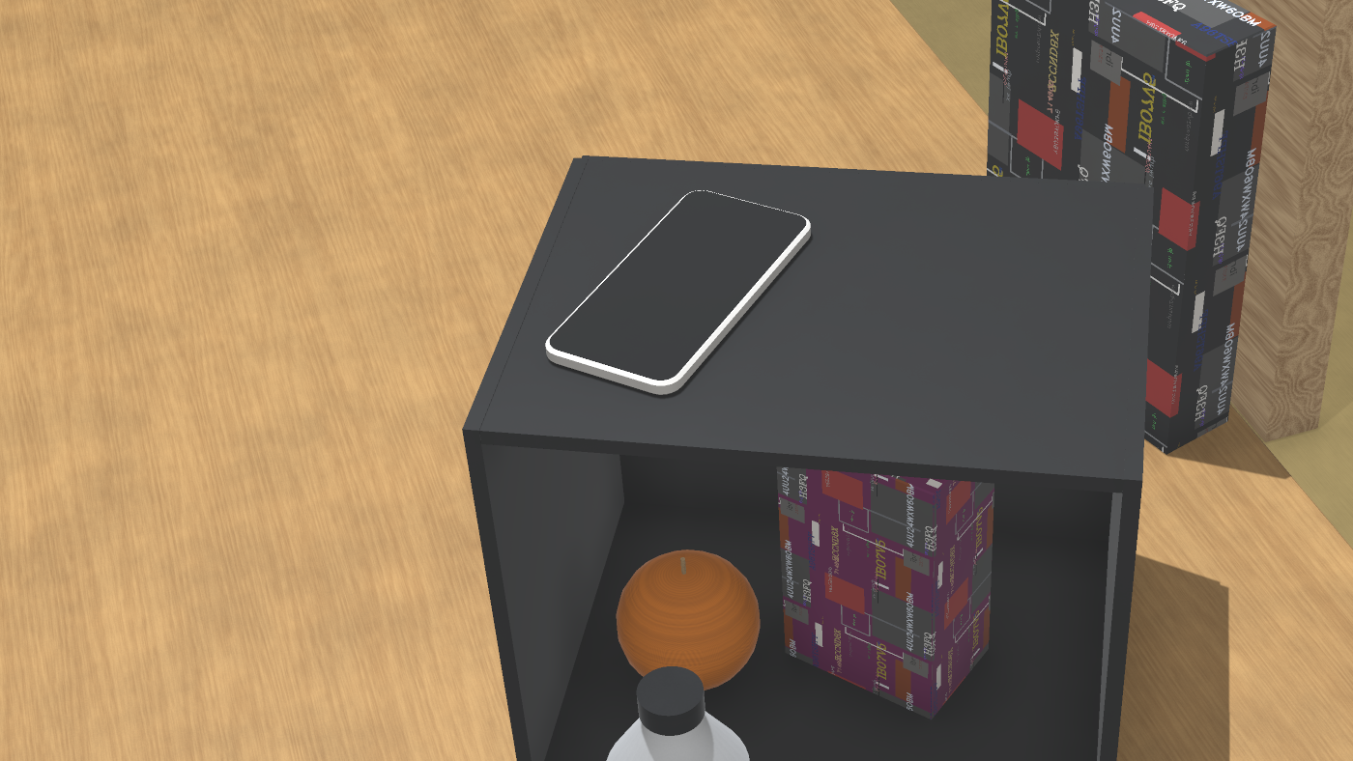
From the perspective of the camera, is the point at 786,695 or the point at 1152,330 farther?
the point at 1152,330

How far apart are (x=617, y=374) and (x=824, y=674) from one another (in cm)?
27.1

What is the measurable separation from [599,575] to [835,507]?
0.656 feet

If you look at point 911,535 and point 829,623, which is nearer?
point 911,535

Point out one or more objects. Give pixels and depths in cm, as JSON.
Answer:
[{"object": "phone", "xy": [678, 292], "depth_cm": 104.2}]

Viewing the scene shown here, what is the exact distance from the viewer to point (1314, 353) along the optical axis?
2.68 m

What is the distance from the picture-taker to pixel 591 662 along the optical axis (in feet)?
3.95

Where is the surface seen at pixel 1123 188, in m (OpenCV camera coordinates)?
(0.227, -0.097, 1.100)

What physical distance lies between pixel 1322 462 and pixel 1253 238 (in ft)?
1.00

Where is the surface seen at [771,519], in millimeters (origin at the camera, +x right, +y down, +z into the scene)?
(56, 82, 1286)

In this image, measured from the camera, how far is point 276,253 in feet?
5.09

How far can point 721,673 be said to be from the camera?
3.774 feet

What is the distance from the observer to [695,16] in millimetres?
1778

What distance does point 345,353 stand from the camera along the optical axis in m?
1.45

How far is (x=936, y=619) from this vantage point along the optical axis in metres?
1.11

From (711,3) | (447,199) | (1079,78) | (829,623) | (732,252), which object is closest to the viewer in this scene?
(732,252)

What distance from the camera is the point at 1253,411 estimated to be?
108.49 inches

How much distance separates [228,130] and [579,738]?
28.17 inches
